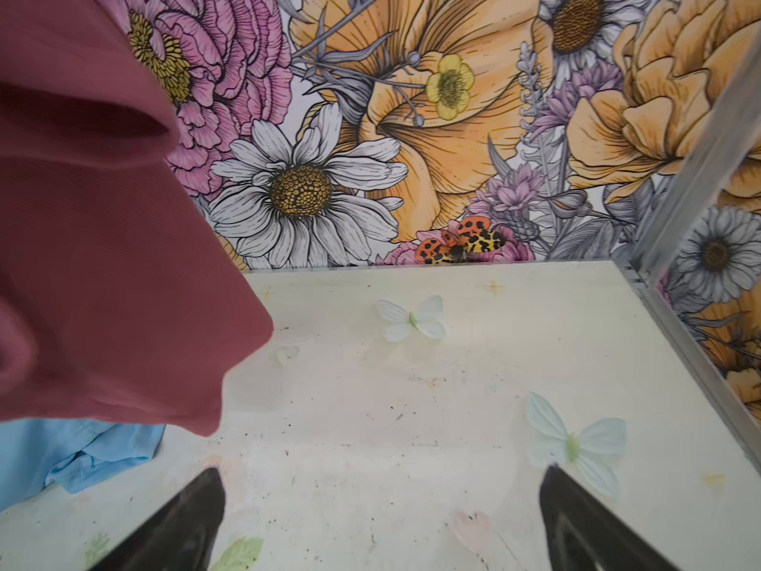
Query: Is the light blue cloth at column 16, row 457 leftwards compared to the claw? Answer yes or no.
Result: yes
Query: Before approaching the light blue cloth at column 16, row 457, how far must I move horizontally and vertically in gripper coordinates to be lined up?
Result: 14.4 inches to the left / 7.4 inches down
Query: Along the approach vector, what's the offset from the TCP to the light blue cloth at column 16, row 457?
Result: 6.5 inches
